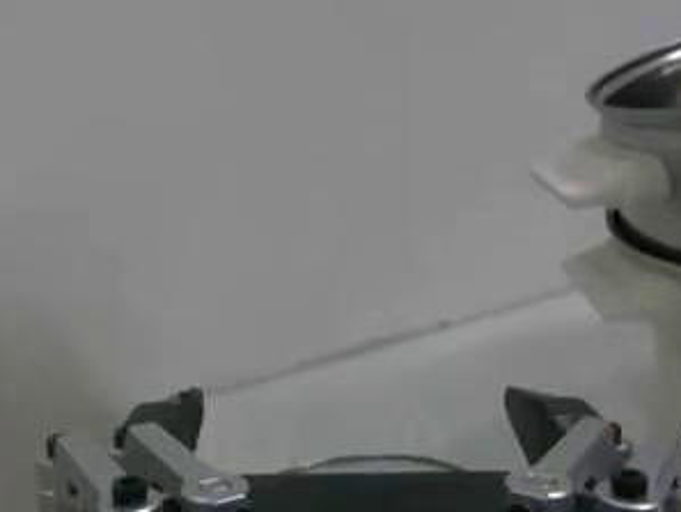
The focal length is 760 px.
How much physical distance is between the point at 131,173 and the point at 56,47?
4.94 inches

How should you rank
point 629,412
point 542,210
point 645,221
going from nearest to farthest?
point 645,221 → point 629,412 → point 542,210

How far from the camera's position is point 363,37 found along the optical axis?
2.141ft

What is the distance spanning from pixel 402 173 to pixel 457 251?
9.1 cm

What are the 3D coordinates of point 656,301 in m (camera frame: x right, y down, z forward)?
(0.145, 0.021, 0.353)

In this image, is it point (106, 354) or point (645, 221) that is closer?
point (645, 221)

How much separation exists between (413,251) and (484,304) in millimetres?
86

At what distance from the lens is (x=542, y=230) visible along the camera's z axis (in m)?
0.708

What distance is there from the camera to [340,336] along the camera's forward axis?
72.6 centimetres

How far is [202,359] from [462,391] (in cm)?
25.7

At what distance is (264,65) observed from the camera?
653 mm

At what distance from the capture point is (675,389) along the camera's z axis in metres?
0.397

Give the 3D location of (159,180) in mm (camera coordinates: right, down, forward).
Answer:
(-164, -68, 674)

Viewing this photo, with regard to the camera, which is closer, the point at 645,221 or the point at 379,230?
the point at 645,221

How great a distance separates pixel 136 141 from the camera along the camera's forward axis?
66.3 cm

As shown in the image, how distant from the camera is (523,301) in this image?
723 millimetres

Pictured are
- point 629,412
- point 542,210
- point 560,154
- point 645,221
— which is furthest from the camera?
point 542,210

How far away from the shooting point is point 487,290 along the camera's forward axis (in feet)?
2.365

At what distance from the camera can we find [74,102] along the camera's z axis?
2.133 feet

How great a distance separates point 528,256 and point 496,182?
77 millimetres

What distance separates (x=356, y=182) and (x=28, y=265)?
31.1 cm

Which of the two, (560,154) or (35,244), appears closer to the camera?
(560,154)

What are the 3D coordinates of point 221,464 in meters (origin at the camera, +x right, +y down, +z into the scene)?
(-0.095, 0.165, 0.603)
